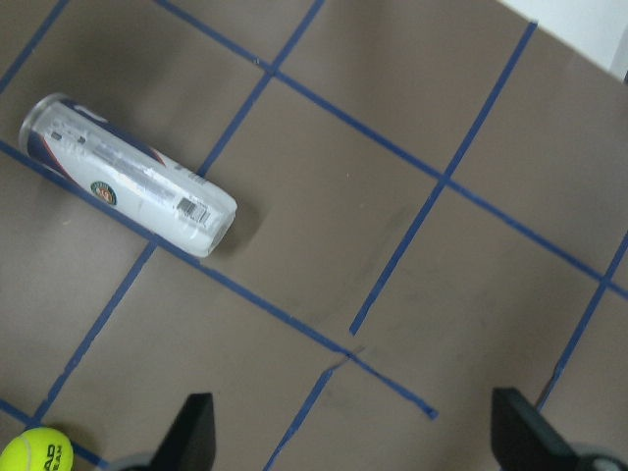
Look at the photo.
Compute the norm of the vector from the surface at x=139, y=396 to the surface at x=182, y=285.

Approx. 130mm

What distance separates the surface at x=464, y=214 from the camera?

Approx. 543mm

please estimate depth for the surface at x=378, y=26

Approx. 546mm

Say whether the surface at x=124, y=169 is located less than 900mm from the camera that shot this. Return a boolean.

True

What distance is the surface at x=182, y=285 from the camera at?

Approx. 512mm

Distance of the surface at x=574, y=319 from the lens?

Approx. 548mm

